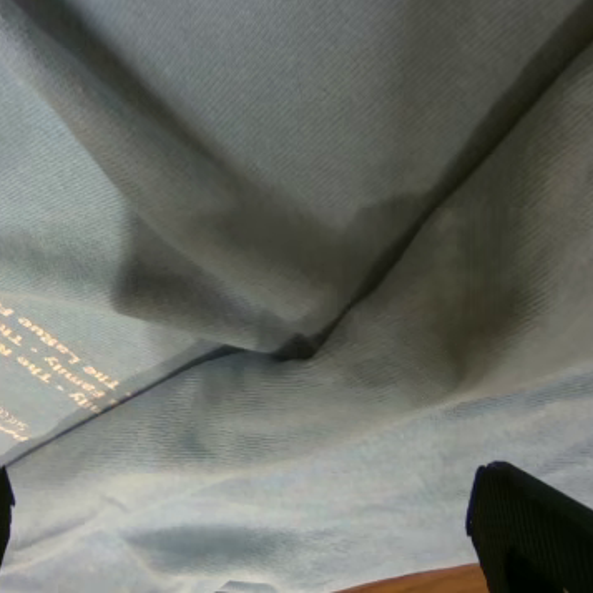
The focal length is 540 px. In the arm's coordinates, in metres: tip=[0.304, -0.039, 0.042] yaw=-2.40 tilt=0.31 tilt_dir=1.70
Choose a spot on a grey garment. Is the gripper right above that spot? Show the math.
Grey garment: at (382, 220)
Spot straight below the gripper: (274, 323)
Gap right in the picture ~ 0.021 m
Gap up in the picture ~ 0.028 m
Picture right, in the arm's axes = (cos(yaw), sin(yaw)) = (cos(-2.40), sin(-2.40)) = (-0.737, -0.675)
Picture up, in the arm's axes = (-sin(yaw), cos(yaw)) = (0.675, -0.737)
Move = gap right * picture right + gap up * picture up = 0.021 * (-0.737, -0.675) + 0.028 * (0.675, -0.737) = (0.003, -0.035) m
Goal = tip + move = (0.304, -0.039) + (0.003, -0.035) = (0.307, -0.074) m
Length of the move = sqrt(0.003**2 + (-0.035)**2) = 0.035 m
Lined up (within 0.02 m)? 0.035 >= 0.02, so no
